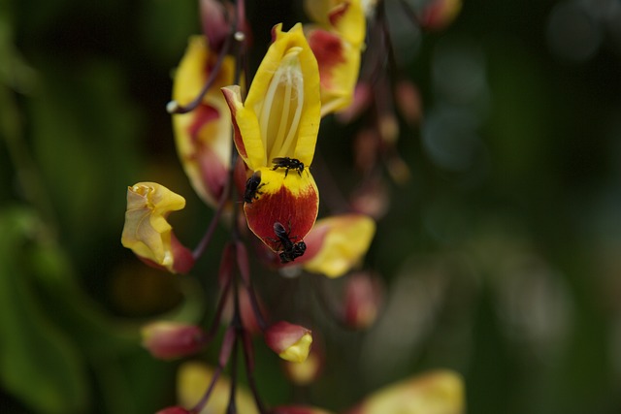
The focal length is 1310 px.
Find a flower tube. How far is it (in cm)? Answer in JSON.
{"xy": [280, 140], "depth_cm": 26.5}
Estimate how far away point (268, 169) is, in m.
0.251
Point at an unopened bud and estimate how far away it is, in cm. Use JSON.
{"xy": [172, 339], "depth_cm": 29.8}
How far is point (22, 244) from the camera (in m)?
0.375
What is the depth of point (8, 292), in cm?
37.0
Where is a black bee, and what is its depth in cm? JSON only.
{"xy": [288, 244], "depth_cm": 24.7}
